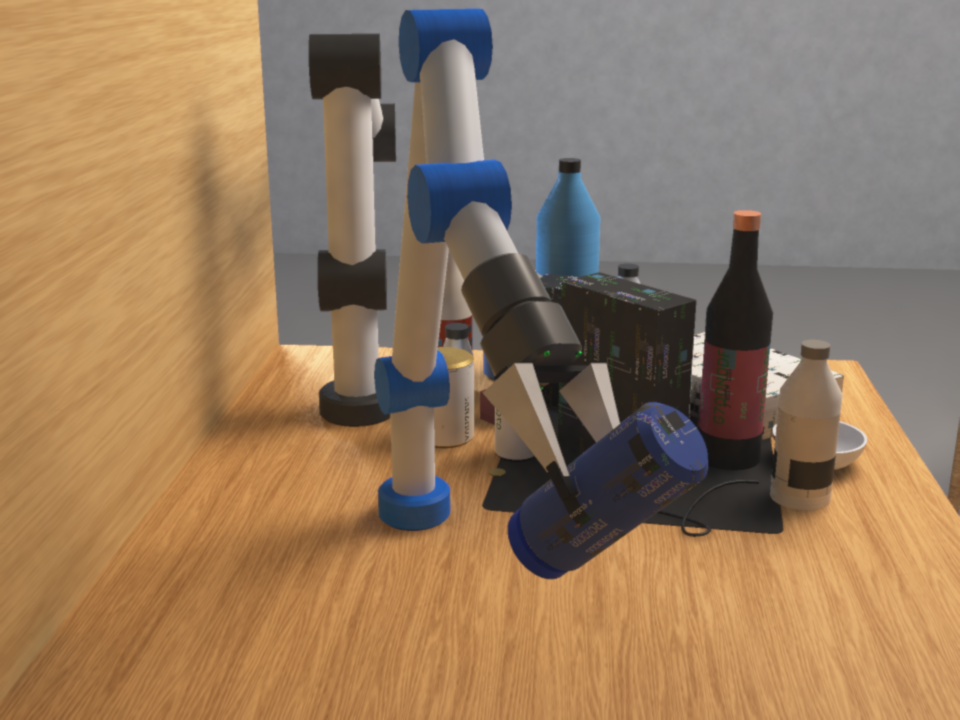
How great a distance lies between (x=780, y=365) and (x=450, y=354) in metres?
0.451

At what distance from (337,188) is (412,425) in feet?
1.221

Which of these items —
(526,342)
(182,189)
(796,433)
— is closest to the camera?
(526,342)

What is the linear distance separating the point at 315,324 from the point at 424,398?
9.854 ft

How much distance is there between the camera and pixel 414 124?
101.7 centimetres

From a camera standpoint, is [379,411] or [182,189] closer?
[182,189]

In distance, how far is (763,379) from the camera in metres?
1.339

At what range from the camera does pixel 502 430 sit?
1.377 m

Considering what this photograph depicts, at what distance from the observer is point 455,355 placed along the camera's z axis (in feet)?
4.669

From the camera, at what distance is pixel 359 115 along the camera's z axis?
55.23 inches

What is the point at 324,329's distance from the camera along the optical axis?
4.084 metres

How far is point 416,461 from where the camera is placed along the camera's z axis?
1214 millimetres

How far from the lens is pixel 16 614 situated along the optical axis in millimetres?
972

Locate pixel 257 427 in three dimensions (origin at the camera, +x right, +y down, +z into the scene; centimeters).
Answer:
(-28.8, 8.7, 149.1)

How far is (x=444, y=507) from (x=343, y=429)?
0.964 ft

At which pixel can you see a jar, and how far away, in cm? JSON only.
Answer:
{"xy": [609, 491], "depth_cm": 74.7}

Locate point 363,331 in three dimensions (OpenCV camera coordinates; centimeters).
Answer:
(-14.9, -3.6, 147.0)

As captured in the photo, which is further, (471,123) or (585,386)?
(471,123)
